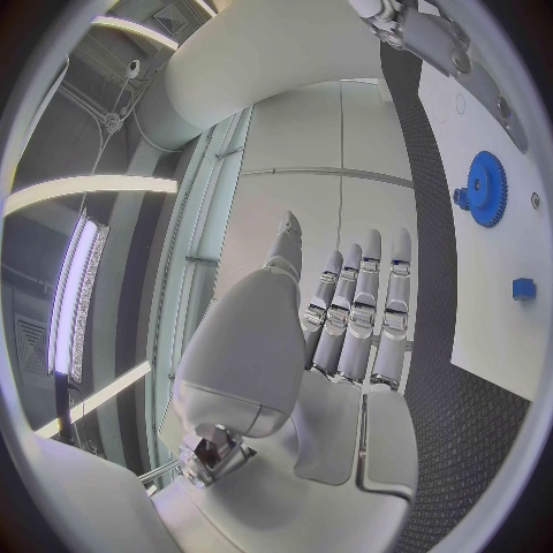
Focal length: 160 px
Q1. For the surface at [153, 161] and the surface at [336, 161], how much farther from the camera is the first?
A1. Around 0.27 m

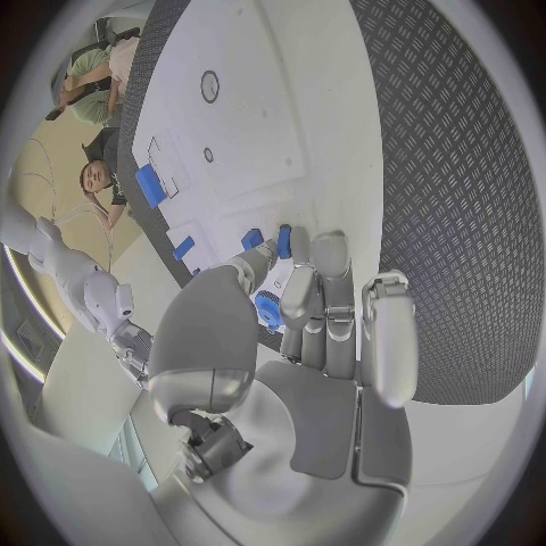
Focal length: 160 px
Q2. For the small blue peg located at [283, 240] and the surface at [347, 117], how much farther from the camera is the first?
A2. Around 0.06 m

